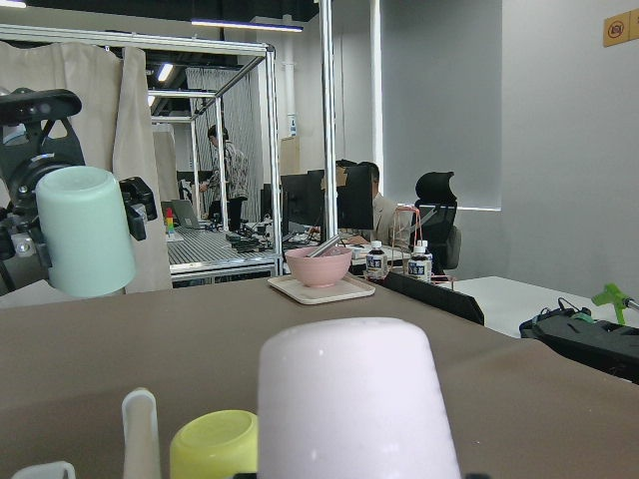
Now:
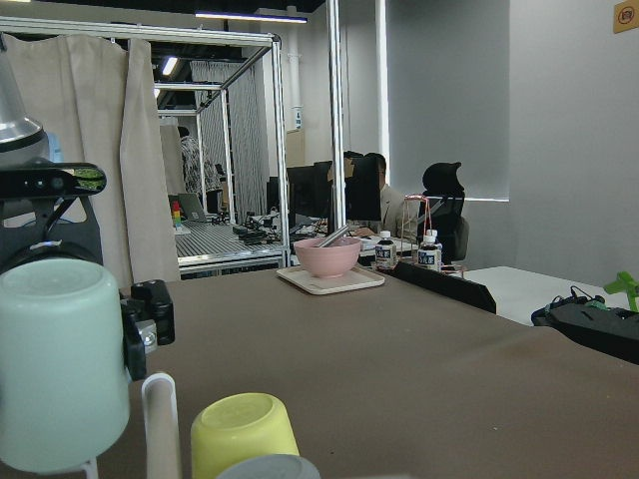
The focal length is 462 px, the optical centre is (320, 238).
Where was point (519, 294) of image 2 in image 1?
[508, 305]
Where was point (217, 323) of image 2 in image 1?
[206, 333]
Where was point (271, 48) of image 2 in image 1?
[265, 58]
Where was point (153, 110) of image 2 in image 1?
[147, 118]
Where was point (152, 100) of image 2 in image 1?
[146, 108]
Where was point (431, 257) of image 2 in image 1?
[422, 268]
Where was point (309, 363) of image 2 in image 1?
hidden
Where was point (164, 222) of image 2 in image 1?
[156, 229]
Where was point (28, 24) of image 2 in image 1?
[21, 31]
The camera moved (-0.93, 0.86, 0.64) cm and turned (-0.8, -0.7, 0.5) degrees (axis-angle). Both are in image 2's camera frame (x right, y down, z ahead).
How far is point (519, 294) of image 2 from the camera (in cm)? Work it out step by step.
Match in image 1: (508, 305)
Lens distortion: small
Corrected for the turn = (508, 305) rotated by (0.8, 0.7, -0.5) degrees = (515, 297)
Disparity in x = 515 - 519 = -4 px, too small to triangulate
Depth ≈ 140.3 cm
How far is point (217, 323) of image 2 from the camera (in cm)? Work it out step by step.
Match in image 1: (206, 333)
Lens distortion: small
Corrected for the turn = (206, 333) rotated by (0.8, 0.7, -0.5) degrees = (213, 327)
Disparity in x = 213 - 217 = -4 px, too small to triangulate
Depth ≈ 96.0 cm
